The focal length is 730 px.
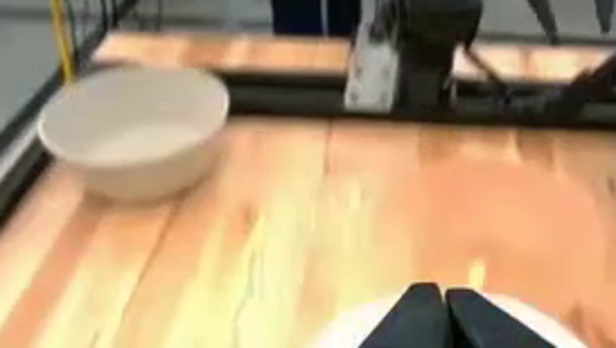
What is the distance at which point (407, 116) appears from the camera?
2.510 feet

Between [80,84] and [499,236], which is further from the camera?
[80,84]

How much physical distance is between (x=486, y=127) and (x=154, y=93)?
1.112 ft

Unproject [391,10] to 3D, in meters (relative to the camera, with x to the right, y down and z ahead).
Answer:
(0.083, -0.160, 0.716)

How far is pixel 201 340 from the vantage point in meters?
0.551

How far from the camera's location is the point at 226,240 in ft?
2.092

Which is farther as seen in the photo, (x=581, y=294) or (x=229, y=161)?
(x=229, y=161)

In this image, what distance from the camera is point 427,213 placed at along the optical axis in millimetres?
651

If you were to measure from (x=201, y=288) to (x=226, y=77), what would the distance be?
0.315 metres

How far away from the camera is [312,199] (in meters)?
0.677

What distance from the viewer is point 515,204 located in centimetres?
65.3

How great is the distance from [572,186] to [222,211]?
12.85 inches

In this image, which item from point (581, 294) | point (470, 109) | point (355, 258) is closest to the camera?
point (581, 294)

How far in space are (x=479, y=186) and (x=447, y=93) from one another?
0.127 meters

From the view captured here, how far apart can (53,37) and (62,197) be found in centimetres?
244.8

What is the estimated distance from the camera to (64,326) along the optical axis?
0.572m

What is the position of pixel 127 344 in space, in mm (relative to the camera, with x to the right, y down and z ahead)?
(-132, 126, 553)

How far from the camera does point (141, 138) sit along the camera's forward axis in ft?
2.458

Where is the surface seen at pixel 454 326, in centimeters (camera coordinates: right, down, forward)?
(1.8, 1.9, 9.0)

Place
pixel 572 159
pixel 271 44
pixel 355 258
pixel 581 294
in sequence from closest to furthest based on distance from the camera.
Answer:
pixel 581 294, pixel 355 258, pixel 572 159, pixel 271 44

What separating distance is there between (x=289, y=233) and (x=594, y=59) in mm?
455

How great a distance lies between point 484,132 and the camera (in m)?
0.752

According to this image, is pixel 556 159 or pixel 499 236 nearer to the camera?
pixel 499 236
